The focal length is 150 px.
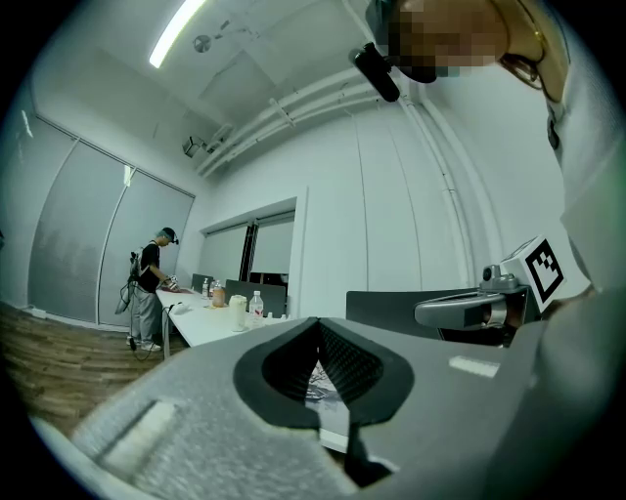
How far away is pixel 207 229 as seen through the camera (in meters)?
2.115

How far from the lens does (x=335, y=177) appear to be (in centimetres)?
113.6

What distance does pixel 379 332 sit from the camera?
0.080 meters

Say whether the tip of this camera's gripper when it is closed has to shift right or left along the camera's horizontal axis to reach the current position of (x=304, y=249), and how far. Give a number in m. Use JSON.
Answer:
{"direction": "left", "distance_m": 0.085}

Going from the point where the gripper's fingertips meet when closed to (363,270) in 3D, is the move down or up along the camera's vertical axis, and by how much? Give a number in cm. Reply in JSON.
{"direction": "down", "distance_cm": 8.9}

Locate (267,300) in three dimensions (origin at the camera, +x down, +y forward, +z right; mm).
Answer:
(395, 1017, -348)

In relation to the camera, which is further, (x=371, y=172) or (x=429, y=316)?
(x=371, y=172)

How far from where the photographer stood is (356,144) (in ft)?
3.694

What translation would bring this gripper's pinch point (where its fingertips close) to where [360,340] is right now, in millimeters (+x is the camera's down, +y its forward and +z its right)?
(0, -37, 18)

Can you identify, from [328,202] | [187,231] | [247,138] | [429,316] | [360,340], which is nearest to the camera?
[360,340]

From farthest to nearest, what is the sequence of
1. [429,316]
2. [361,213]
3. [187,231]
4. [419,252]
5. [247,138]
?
1. [187,231]
2. [247,138]
3. [361,213]
4. [419,252]
5. [429,316]

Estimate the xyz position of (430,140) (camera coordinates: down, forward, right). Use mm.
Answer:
(-758, 747, 821)

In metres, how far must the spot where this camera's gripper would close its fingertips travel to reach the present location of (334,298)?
0.841

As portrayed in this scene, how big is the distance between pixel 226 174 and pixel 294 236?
2308 mm

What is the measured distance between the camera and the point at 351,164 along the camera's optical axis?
1095 millimetres

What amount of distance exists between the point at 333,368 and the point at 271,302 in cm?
101.6

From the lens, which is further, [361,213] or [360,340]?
[361,213]

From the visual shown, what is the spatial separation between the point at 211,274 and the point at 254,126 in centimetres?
210.8

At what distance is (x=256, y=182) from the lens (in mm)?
1687

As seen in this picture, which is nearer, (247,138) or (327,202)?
(327,202)

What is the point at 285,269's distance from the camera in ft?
4.461

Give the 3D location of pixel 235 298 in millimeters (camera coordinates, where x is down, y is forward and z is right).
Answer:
(274, 700, -420)

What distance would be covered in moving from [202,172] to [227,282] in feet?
7.596

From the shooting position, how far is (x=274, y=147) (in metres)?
1.759

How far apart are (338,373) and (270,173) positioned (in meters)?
1.868

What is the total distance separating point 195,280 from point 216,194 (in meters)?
1.523

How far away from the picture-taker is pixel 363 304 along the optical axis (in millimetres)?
699
